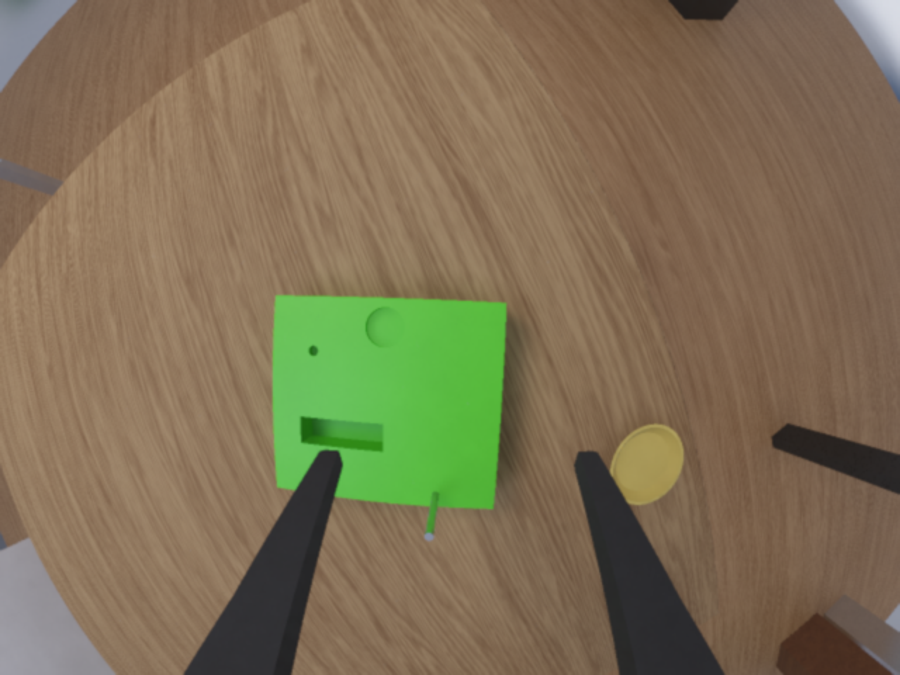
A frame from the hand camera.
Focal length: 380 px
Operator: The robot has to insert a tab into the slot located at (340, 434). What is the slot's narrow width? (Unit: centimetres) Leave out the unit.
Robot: 1.9
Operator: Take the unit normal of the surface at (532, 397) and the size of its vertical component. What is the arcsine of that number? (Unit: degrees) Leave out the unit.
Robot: 90
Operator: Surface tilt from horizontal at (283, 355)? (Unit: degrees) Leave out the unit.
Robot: 0
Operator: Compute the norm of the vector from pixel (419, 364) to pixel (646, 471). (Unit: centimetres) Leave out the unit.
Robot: 20.0
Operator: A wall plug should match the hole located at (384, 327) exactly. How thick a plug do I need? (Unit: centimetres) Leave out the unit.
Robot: 2.5
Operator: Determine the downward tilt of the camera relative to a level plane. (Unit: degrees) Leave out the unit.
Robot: 89
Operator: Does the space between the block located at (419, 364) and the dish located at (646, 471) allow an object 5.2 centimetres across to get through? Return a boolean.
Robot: True
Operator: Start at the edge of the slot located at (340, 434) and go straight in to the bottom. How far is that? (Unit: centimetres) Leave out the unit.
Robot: 2.3
